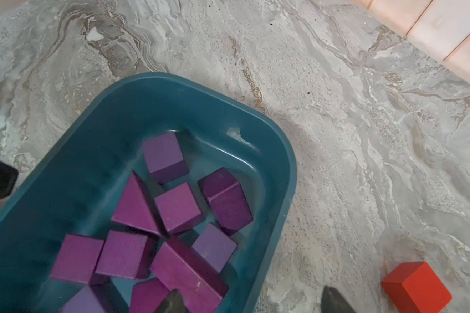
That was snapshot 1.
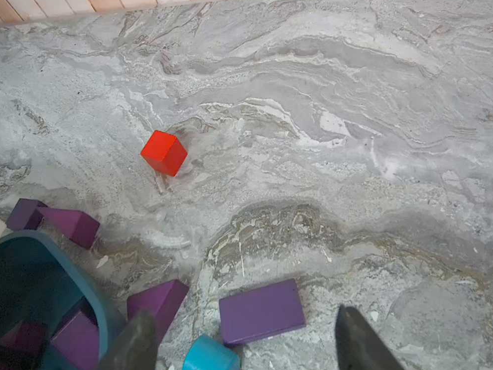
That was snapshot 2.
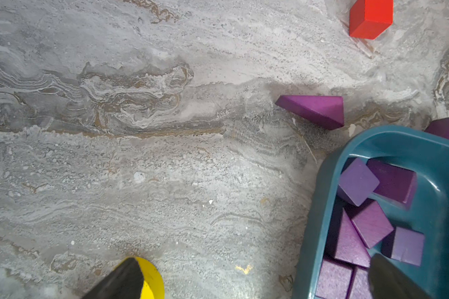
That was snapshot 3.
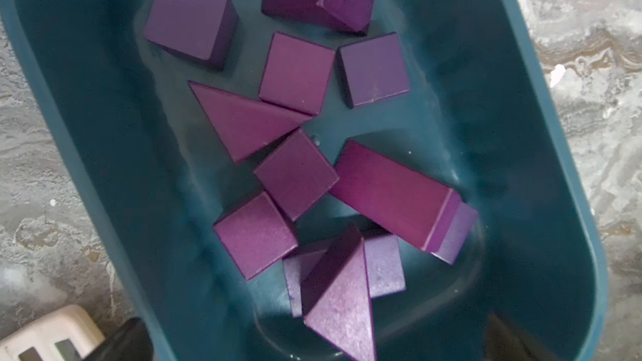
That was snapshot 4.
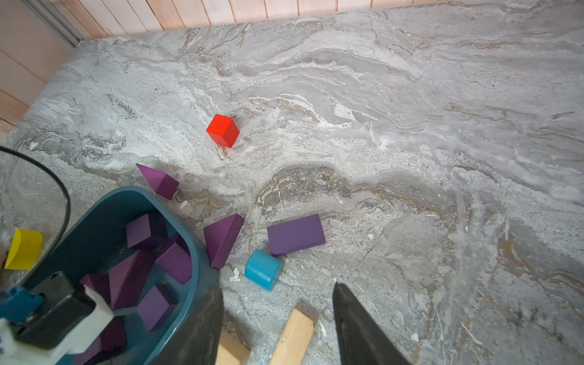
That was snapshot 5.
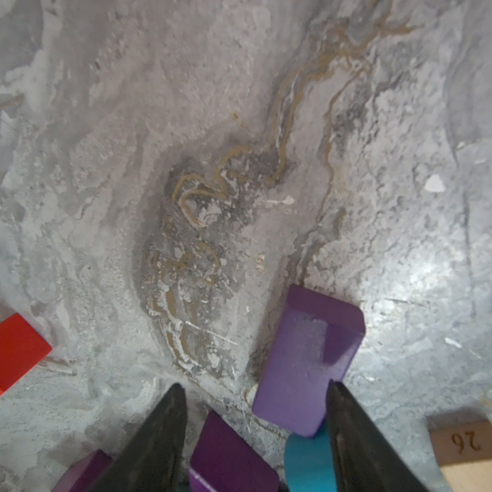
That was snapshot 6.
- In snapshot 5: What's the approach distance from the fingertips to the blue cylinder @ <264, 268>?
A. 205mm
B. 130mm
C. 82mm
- C. 82mm
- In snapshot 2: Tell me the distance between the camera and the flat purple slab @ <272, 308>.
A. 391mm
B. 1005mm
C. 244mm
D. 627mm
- C. 244mm
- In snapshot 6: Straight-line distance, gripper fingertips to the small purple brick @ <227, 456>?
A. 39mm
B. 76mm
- B. 76mm
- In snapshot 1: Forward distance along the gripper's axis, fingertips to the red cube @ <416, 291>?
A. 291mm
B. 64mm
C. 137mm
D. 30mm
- B. 64mm
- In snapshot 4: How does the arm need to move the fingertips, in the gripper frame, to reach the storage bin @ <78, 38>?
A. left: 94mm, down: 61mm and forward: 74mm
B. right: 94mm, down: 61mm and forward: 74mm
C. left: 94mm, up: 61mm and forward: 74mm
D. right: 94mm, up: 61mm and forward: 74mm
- C. left: 94mm, up: 61mm and forward: 74mm
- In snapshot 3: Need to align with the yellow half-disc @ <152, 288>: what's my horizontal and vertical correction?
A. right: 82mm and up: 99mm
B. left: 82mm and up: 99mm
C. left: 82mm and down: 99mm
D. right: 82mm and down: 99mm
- C. left: 82mm and down: 99mm
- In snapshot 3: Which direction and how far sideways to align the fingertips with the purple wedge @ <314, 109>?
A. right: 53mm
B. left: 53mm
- A. right: 53mm
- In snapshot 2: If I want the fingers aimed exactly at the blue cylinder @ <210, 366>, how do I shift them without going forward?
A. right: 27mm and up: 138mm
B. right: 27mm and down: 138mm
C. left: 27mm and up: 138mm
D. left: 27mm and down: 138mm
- D. left: 27mm and down: 138mm
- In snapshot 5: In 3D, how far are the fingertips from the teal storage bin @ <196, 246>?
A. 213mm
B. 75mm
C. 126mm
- C. 126mm
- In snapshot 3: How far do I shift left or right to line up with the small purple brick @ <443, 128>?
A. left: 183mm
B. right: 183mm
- B. right: 183mm
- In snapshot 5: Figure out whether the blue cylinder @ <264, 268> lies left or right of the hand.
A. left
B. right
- A. left
